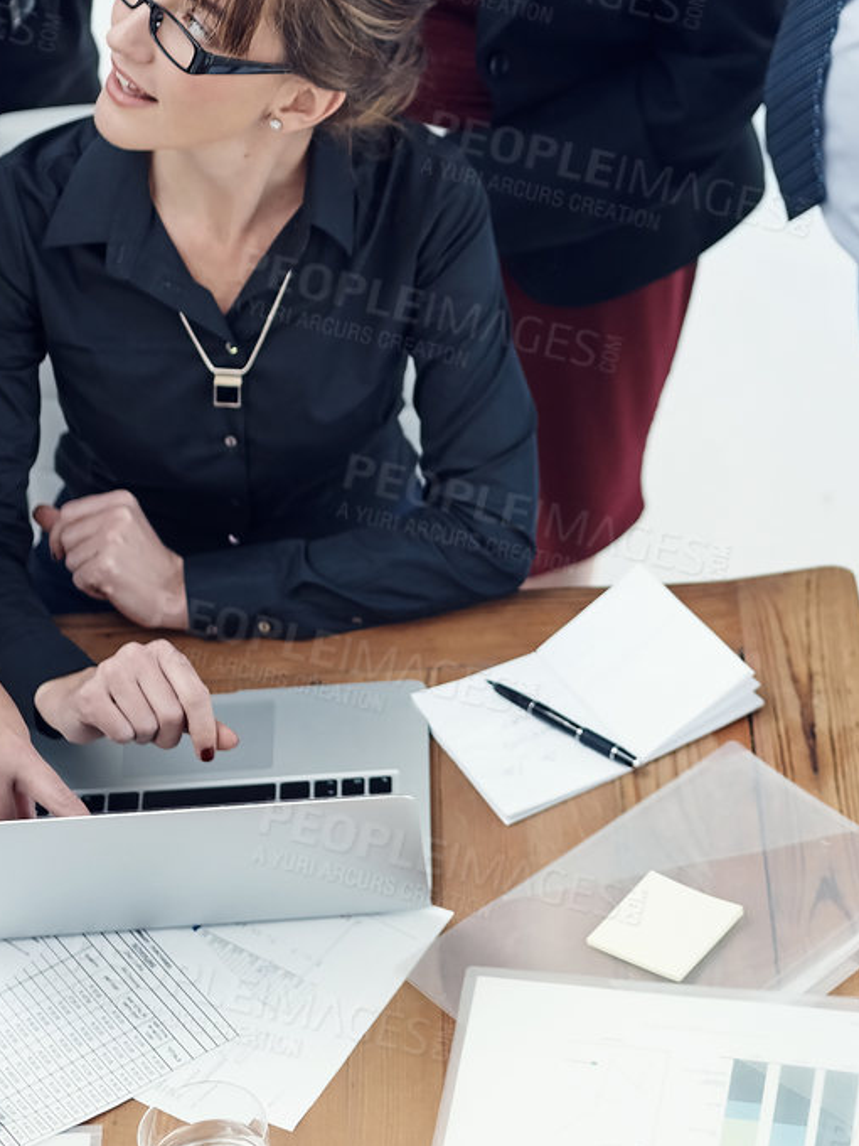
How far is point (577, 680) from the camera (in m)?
2.12
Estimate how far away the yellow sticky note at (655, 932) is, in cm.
191.8
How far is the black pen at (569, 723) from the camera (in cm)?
209.4
